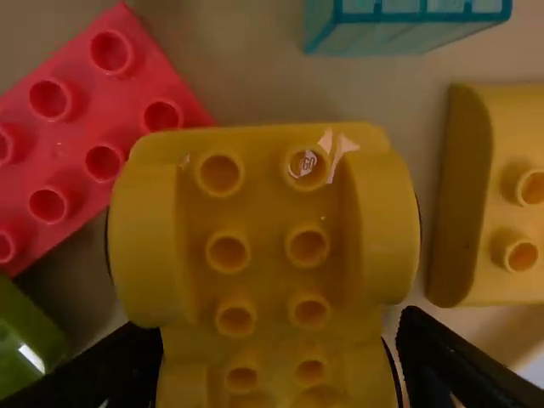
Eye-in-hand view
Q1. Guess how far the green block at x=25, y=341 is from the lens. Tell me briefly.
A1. I'd say 0.074 metres.

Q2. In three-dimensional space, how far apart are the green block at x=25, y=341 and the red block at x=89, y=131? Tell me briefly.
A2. Around 0.049 metres, point to point.

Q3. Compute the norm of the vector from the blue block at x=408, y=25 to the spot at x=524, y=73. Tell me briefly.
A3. 0.051 metres

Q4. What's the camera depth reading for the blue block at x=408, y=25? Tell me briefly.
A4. It's 0.061 metres away.

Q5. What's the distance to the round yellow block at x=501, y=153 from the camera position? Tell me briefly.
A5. Depth: 0.075 metres.

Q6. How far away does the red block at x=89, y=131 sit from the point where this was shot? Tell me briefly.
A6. Roughly 0.073 metres from the viewpoint.

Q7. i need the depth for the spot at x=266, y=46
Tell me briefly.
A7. Maybe 0.083 metres.

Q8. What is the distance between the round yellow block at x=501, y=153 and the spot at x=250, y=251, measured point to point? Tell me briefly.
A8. It's about 0.061 metres.

